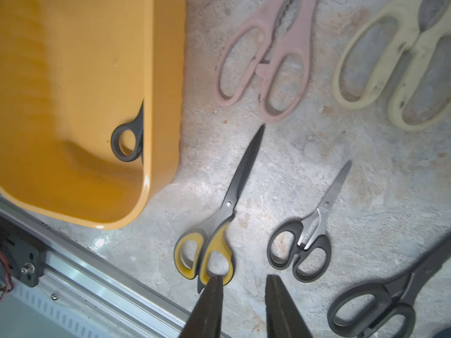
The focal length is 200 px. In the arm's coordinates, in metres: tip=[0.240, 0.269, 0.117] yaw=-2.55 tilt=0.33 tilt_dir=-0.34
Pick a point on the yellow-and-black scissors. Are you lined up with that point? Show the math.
Yellow-and-black scissors: at (228, 209)
Where the gripper would land: (269, 199)
Gap right in the picture ≈ -0.040 m
Gap up in the picture ≈ -0.013 m
Picture right, in the arm's axes = (cos(yaw), sin(yaw)) = (cos(-2.55), sin(-2.55)) = (-0.830, -0.558)
Picture up, in the arm's axes = (-sin(yaw), cos(yaw)) = (0.558, -0.830)
Move = gap right * picture right + gap up * picture up = -0.040 * (-0.830, -0.558) + (-0.013) * (0.558, -0.830) = (0.026, 0.033) m
Goal = tip + move = (0.240, 0.269) + (0.026, 0.033) = (0.266, 0.302) m
Length of the move = sqrt(0.026^2 + 0.033^2) = 0.042 m
Lined up (within 0.02 m)? 0.042 >= 0.02, so no
